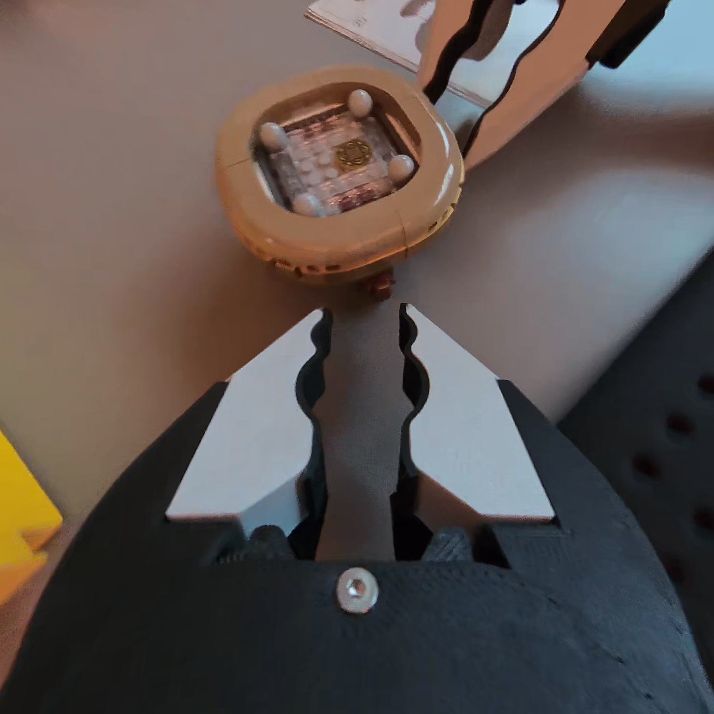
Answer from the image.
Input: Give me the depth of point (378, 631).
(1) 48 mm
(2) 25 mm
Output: (1)
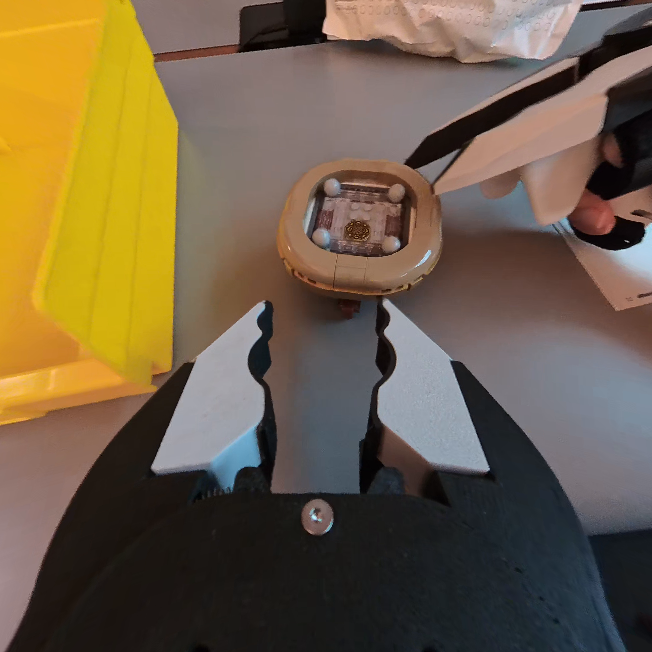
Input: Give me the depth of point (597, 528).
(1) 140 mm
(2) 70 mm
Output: (1)
